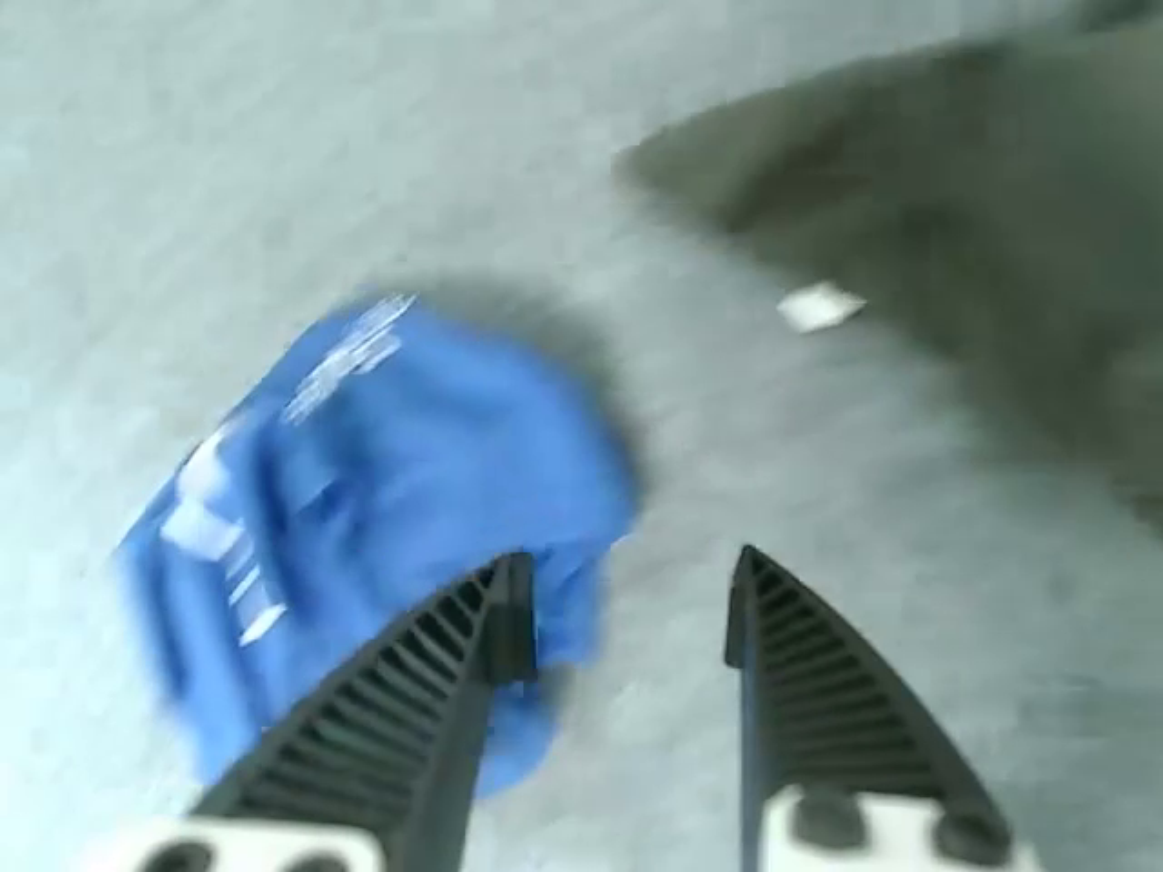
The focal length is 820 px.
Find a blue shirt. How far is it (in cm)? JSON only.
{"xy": [366, 493], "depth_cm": 24.9}
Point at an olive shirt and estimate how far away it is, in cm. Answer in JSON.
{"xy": [964, 202], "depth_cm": 26.0}
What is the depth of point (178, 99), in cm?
32.2
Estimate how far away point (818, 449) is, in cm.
27.0
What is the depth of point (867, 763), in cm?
8.5
